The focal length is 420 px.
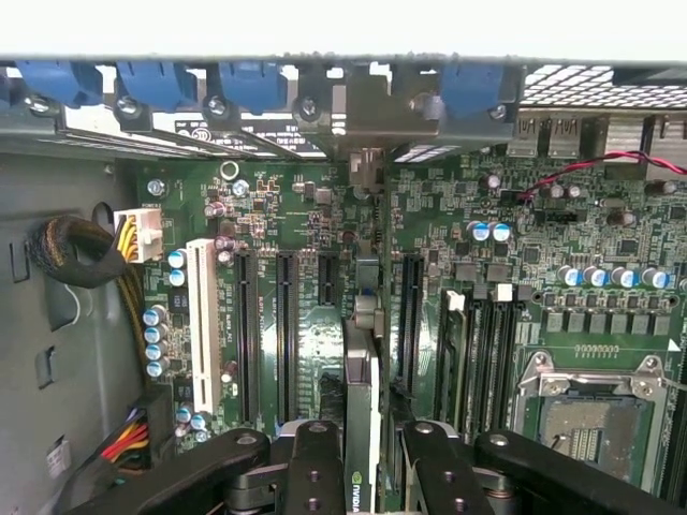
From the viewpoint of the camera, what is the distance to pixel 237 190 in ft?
0.67

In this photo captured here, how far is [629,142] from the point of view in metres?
0.17

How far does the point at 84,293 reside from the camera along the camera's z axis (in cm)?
17.1

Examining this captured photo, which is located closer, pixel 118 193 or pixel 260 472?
pixel 260 472

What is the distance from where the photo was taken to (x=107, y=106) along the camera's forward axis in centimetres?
9.3

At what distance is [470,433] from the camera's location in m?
0.22

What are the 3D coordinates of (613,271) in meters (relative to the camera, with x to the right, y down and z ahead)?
(0.132, 0.005, 0.204)

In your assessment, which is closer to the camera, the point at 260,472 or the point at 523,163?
the point at 260,472

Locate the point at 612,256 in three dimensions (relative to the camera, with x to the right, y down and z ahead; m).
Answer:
(0.131, -0.003, 0.204)

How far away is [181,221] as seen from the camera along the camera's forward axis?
20.8 cm

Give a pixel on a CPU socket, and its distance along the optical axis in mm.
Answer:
[584, 414], 216 mm

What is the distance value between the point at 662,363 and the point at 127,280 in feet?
0.89

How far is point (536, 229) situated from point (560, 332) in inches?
2.13

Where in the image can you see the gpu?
[361,429]

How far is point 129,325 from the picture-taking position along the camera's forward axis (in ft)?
0.71

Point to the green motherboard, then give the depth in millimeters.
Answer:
(323, 226), 207 millimeters

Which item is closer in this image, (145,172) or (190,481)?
(190,481)

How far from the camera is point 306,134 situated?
99 millimetres

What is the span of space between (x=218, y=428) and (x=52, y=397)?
0.284 ft

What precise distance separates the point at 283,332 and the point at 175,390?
0.218ft
